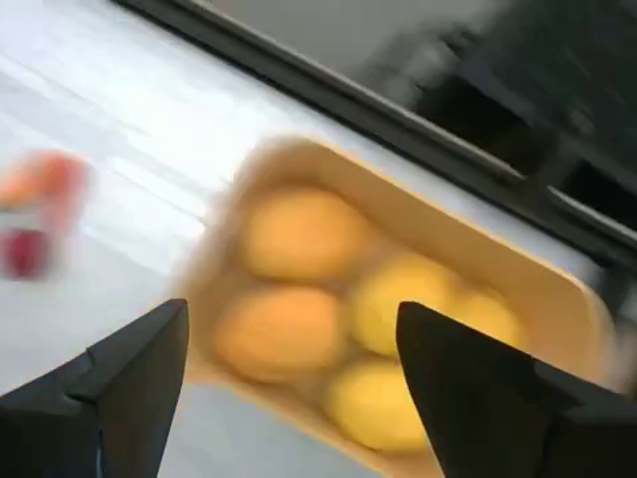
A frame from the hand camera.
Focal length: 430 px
For my lab report, what is the width of the round yellow-orange toy fruit @ (279, 340) in centimeters? No need to be exact.
=> Around 7 centimeters
Checking: how far is the red berry @ (20, 243) from the round yellow-orange toy fruit @ (279, 340) in centimeters? No need to be exact.
=> Around 18 centimeters
depth of the round yellow-orange toy fruit @ (279, 340)
I need it in centimeters. No need to be exact.
=> Around 24 centimeters
